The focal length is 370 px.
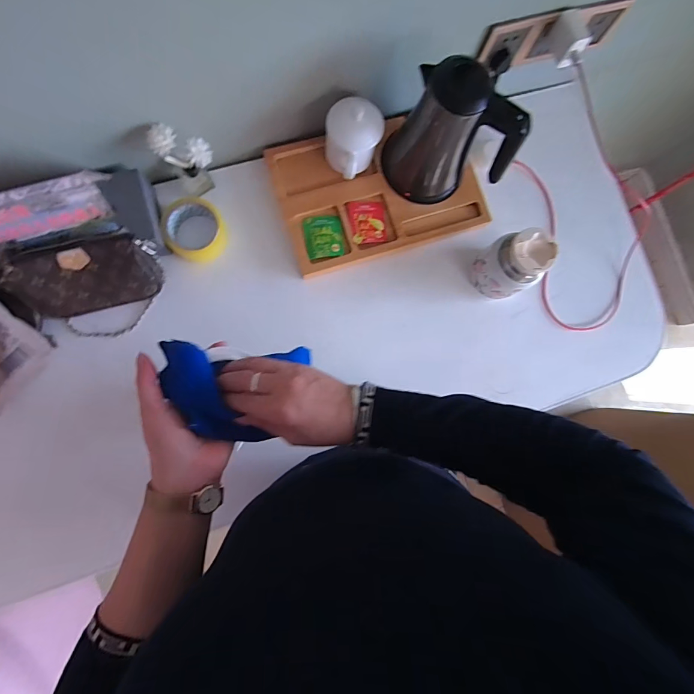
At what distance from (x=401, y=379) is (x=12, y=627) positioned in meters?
0.812

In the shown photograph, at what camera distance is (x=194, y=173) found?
0.621 metres

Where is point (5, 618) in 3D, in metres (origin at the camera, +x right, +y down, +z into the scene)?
(-0.596, 0.474, 0.654)

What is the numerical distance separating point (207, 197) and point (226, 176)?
5.7 cm

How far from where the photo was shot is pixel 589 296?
0.744 meters

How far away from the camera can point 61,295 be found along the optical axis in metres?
0.557

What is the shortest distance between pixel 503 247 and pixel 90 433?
742 millimetres

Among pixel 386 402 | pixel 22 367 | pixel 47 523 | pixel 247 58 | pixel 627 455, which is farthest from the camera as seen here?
pixel 247 58

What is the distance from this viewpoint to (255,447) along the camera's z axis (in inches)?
22.17

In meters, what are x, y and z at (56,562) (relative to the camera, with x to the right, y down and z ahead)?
(-0.474, 0.352, 0.613)

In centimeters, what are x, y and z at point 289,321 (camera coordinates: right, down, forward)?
(-9.9, -4.4, 65.0)

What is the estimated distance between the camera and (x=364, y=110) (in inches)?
22.34

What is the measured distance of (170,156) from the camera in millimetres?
537

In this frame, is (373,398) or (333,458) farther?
(333,458)

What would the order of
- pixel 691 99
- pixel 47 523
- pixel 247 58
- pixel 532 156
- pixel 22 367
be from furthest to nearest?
pixel 691 99
pixel 532 156
pixel 247 58
pixel 47 523
pixel 22 367

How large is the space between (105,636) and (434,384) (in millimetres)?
534

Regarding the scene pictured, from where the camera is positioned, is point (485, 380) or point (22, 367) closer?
point (22, 367)

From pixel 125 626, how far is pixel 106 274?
0.461m

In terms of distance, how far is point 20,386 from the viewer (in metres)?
0.554

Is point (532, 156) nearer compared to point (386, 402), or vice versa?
point (386, 402)

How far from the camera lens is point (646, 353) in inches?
28.71

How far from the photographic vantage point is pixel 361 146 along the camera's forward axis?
59.1 centimetres

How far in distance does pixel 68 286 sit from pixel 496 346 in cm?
70.3
